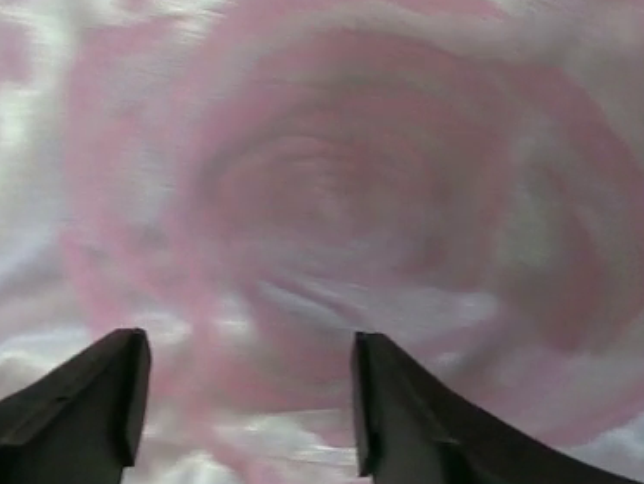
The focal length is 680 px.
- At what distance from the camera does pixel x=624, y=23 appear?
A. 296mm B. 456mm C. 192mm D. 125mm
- D
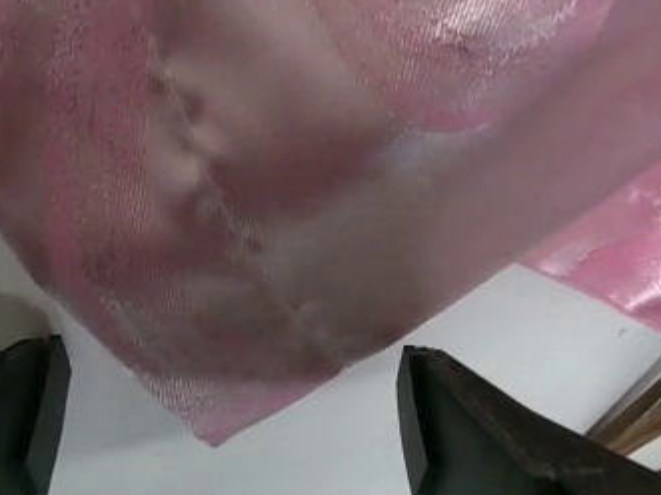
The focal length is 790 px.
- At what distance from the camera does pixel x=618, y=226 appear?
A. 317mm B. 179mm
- B
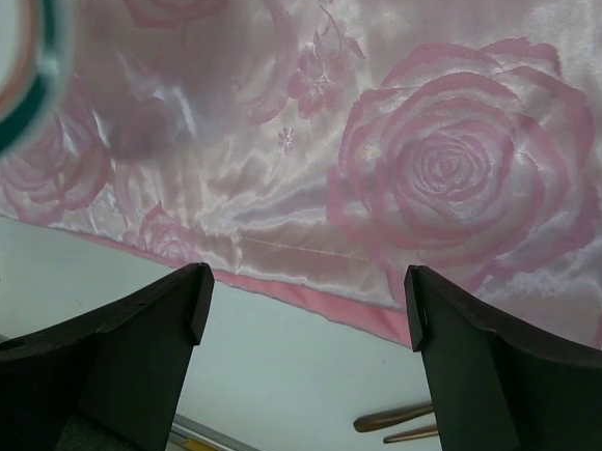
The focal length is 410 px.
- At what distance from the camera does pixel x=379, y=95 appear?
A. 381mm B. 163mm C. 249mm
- C
